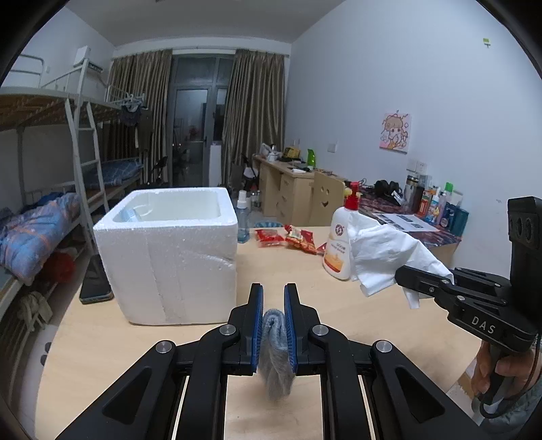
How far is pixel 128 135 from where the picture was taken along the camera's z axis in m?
2.64

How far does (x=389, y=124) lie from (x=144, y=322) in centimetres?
177.9

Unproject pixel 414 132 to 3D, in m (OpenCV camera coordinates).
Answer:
(0.969, -0.706, 1.046)

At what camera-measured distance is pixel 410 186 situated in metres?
1.01

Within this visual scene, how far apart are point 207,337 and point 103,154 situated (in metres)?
4.16

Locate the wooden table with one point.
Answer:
(305, 298)

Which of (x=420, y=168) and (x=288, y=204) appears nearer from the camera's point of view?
(x=420, y=168)

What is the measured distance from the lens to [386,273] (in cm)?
16.1

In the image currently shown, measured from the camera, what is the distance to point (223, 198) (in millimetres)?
307

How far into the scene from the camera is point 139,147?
2519 millimetres

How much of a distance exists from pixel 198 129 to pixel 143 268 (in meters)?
3.71

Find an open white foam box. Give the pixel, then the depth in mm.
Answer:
(169, 250), 211 mm

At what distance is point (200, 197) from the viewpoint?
1.130ft

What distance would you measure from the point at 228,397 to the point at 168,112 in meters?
3.91

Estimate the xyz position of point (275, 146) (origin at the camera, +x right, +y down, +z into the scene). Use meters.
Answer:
(0.045, -1.440, 3.167)

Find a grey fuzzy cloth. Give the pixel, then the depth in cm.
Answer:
(276, 352), 10.1 cm

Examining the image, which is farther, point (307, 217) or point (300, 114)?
point (300, 114)

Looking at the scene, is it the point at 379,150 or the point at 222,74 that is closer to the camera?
the point at 379,150

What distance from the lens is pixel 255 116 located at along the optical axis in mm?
3189

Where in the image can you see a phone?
[95, 281]

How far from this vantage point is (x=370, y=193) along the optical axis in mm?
1312
